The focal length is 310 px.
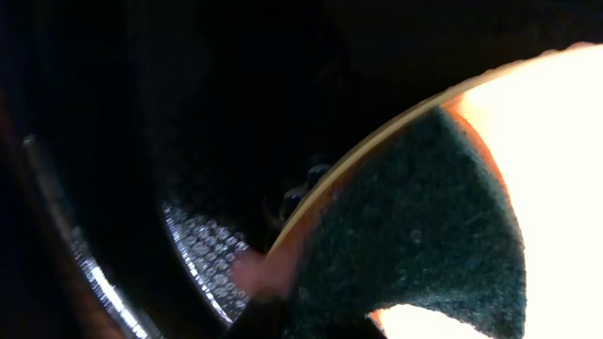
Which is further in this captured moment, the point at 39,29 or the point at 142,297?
the point at 142,297

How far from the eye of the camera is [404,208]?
0.290ft

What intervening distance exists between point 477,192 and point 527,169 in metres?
0.02

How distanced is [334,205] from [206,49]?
4.7 cm

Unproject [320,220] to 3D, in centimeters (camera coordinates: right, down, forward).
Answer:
(0.4, 1.3, 7.7)

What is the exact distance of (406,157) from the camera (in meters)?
0.09

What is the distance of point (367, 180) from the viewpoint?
76 millimetres

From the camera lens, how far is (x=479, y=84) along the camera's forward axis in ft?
0.29

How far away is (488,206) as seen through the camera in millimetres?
91

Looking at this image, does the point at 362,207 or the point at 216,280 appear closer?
the point at 362,207

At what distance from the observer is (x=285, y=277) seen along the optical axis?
0.08 metres

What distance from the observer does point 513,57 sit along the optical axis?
87 mm

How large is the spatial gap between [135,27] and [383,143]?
0.07 metres

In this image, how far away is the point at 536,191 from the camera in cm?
9.8

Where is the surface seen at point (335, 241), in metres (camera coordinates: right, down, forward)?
(0.008, 0.018, 0.075)

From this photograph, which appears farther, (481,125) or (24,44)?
(481,125)

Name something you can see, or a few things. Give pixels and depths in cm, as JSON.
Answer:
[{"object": "green sponge", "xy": [415, 245], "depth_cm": 9.0}]

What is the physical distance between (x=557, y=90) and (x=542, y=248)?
5.3 cm
